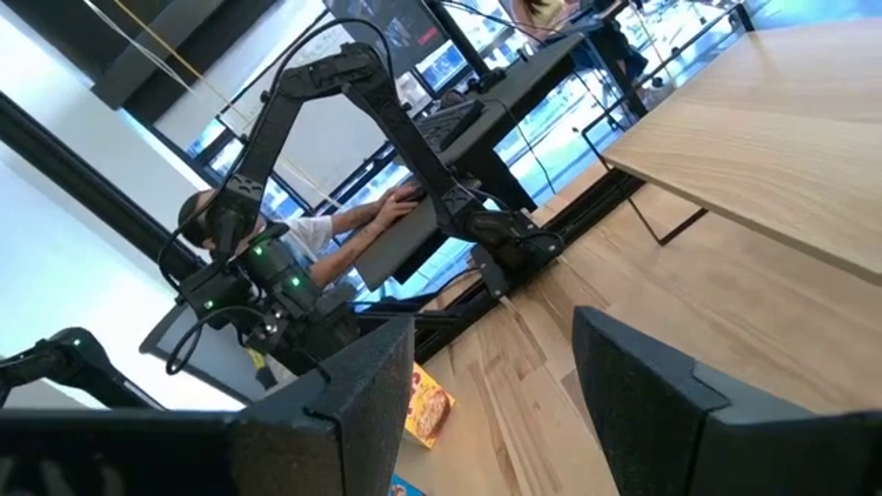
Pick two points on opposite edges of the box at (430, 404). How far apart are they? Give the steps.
Physical span: about 8.1 cm
Opposite edges: (424, 447), (434, 381)
Apparent span = sqrt((434 - 424)^2 + (447 - 381)^2) = 67 px
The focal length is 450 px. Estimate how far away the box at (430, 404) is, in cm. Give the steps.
Depth = focal length * physical span / apparent span = 450 * 8.1 / 67 = 54.4 cm
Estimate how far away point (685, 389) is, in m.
0.065
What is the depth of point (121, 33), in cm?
299.7
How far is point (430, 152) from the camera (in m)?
0.651
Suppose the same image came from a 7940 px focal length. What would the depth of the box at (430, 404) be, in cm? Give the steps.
Depth = focal length * physical span / apparent span = 7940 * 8.1 / 67 = 959.9 cm
